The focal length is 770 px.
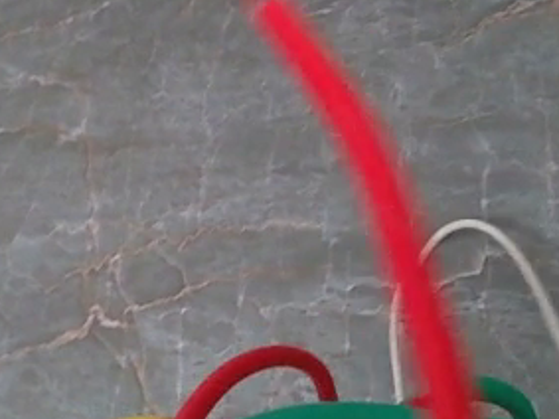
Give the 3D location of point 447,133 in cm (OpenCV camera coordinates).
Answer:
(4.0, -1.8, 18.2)

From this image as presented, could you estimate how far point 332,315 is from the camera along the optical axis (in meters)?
0.18

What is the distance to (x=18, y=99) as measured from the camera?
0.887 feet

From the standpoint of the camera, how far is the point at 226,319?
0.19 meters

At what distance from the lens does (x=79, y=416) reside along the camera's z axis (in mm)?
199

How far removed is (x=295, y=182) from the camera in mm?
198

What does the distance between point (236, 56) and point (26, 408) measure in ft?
0.37

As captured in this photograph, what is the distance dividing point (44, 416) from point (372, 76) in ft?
0.40

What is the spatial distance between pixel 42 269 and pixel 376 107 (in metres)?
0.11

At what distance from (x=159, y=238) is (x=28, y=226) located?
0.05 m

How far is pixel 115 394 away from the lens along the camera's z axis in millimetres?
197

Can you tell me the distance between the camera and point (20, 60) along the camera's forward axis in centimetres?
28.0

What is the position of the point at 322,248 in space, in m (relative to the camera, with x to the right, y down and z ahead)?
(0.011, 0.009, 0.186)

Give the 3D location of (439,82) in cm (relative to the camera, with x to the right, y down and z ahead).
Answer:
(4.0, -3.2, 19.0)

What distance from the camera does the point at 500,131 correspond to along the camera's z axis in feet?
0.58

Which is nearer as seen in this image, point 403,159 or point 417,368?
point 417,368

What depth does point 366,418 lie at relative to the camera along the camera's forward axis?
0.08 meters

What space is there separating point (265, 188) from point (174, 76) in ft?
0.19

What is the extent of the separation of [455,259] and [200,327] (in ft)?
0.21
